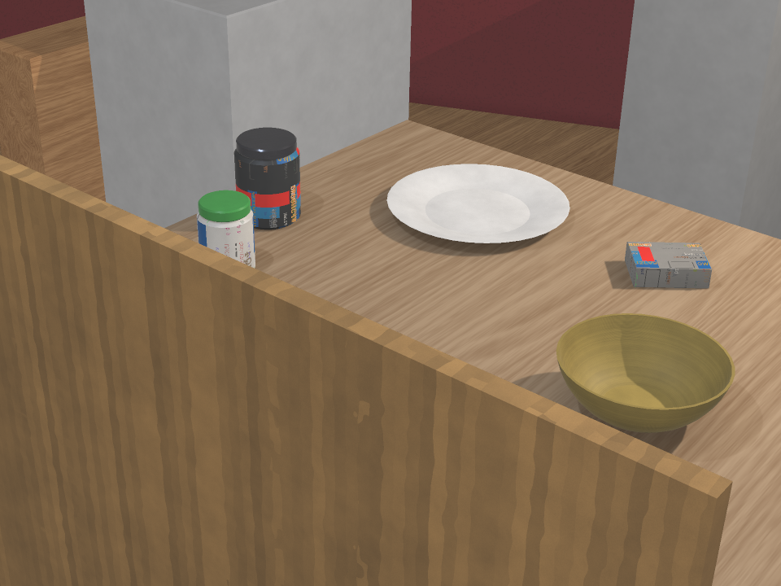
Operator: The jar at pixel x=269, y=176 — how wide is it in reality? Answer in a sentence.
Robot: The breadth of the jar at pixel x=269, y=176 is about 0.09 metres.
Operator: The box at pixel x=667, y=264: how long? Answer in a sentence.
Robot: The length of the box at pixel x=667, y=264 is about 0.10 metres.
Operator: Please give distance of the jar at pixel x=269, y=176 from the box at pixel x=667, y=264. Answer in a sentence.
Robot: The estimated distance from the box at pixel x=667, y=264 to the jar at pixel x=269, y=176 is 0.52 metres.
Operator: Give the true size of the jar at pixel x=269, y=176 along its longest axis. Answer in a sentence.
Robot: The longest visible dimension of the jar at pixel x=269, y=176 is 0.14 metres.
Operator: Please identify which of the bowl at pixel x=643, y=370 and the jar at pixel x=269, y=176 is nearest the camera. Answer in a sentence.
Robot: Comparing the bowl at pixel x=643, y=370 with the jar at pixel x=269, y=176, the nearer to the camera is the bowl.
